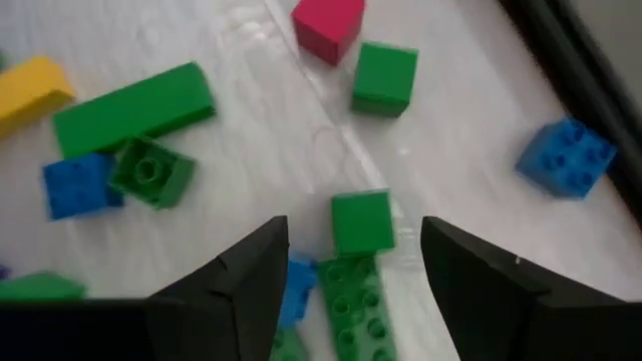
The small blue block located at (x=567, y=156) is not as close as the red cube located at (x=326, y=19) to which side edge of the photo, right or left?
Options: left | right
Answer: left
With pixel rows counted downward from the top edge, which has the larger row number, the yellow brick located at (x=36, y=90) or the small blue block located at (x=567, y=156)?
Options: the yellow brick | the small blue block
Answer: the small blue block
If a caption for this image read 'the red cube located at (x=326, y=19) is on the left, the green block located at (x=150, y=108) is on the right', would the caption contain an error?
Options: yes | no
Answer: yes
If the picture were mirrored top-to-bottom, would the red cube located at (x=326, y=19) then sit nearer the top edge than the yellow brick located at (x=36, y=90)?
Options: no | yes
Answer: no
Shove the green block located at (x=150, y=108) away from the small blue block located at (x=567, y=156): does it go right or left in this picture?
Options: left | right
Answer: left
